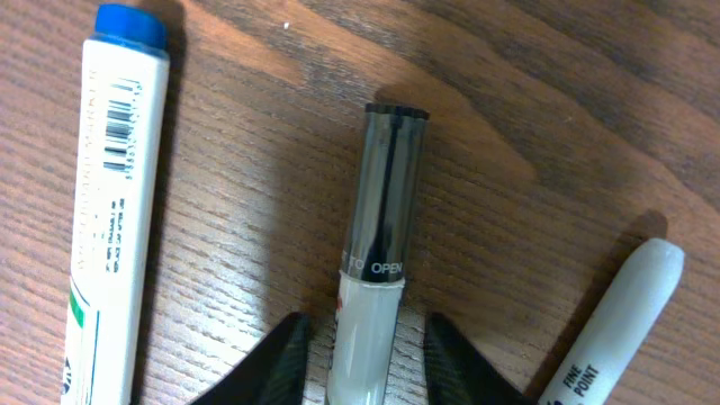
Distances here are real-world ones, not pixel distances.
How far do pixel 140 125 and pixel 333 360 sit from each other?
0.07 m

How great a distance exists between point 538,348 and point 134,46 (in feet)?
0.40

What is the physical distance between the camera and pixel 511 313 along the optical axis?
96 millimetres

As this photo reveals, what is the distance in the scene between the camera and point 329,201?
94 mm

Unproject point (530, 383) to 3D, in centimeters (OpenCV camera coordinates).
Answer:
(4.6, 4.9, 9.9)

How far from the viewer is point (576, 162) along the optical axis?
8.9 cm

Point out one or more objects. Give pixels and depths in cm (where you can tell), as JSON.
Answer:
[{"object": "blue cap", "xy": [131, 26], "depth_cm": 7.6}, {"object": "dark clear cap", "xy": [383, 192]}, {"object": "white fine-point marker", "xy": [620, 326], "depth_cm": 8.5}]

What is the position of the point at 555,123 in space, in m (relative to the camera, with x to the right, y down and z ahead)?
(0.047, -0.019, 0.088)

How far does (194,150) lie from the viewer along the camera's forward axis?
9.4 cm

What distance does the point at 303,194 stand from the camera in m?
0.09

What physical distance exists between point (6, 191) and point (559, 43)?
0.15 meters

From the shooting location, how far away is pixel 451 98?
8.9 centimetres

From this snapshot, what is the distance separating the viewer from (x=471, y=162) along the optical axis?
0.298ft

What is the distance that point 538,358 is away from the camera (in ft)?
0.32

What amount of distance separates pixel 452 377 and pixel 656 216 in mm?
68
